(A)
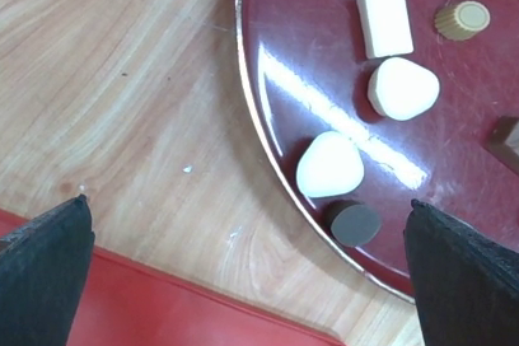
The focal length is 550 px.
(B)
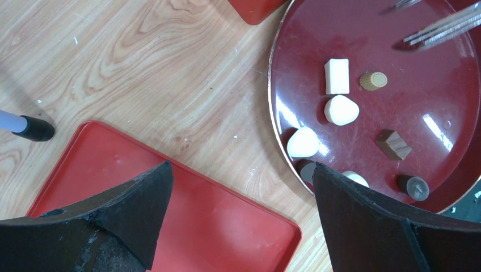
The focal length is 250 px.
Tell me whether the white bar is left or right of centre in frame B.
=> left
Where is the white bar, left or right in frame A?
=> right
